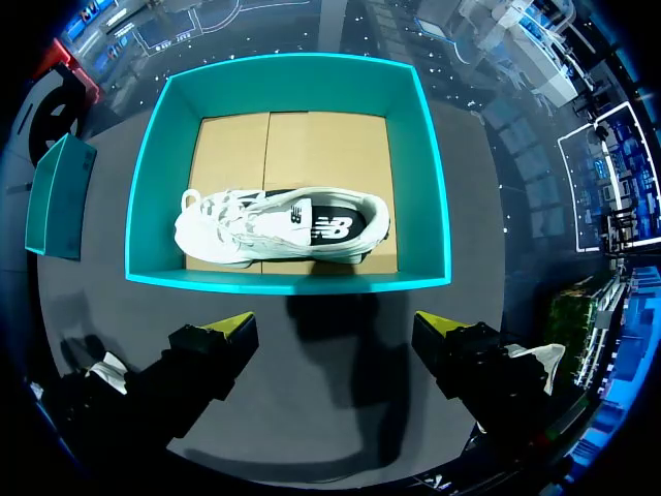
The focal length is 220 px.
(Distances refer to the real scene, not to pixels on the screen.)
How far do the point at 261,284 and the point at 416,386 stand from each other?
0.355 m

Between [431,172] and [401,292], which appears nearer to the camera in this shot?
[431,172]

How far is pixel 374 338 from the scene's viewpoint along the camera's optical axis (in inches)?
12.91

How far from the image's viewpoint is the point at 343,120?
0.350 m

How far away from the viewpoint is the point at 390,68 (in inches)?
9.21

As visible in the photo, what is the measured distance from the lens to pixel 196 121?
30.7 cm

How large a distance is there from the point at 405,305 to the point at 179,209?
16.03 inches

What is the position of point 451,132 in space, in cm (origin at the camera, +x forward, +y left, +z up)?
(38.6, -25.2, 22.9)

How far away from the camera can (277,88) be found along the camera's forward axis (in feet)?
0.907

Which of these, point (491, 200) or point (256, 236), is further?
point (491, 200)

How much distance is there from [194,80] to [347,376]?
1.767ft

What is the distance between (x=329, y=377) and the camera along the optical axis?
12.35 inches

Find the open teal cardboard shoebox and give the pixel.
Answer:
[290, 279]

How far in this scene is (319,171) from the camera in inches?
13.32

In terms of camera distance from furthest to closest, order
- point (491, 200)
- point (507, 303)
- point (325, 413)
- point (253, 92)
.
1. point (507, 303)
2. point (491, 200)
3. point (325, 413)
4. point (253, 92)

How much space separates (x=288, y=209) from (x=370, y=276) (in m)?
0.132

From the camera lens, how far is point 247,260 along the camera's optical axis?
0.257 meters

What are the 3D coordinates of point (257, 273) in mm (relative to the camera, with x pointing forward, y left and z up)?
(311, 116, -52)
